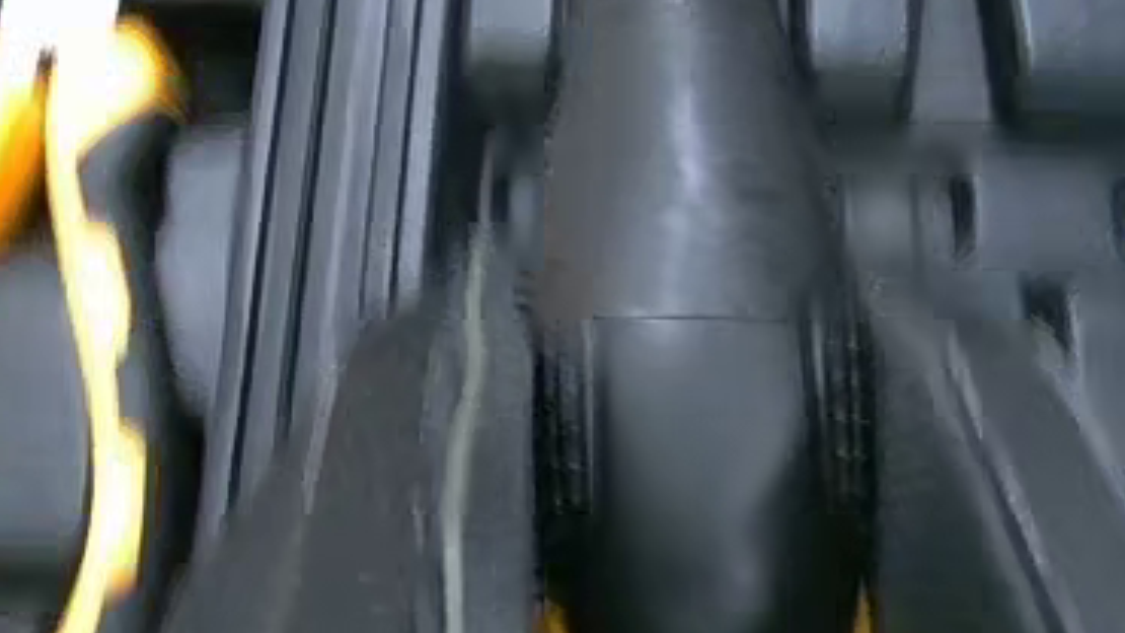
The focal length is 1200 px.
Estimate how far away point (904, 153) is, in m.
0.157
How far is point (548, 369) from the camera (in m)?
0.079
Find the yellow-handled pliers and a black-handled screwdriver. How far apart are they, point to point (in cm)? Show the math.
Yellow-handled pliers: pixel (68, 89), depth ≈ 15.0 cm
Black-handled screwdriver: pixel (703, 467), depth ≈ 7.3 cm
Offset in the image plane ≈ 8.0 cm
Depth offset = 15.0 - 7.3 = 7.7 cm
Distance = sqrt(offset in the image plane^2 + depth offset^2) = sqrt(8.0^2 + 7.7^2) = 11.1 cm
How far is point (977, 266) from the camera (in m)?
0.153
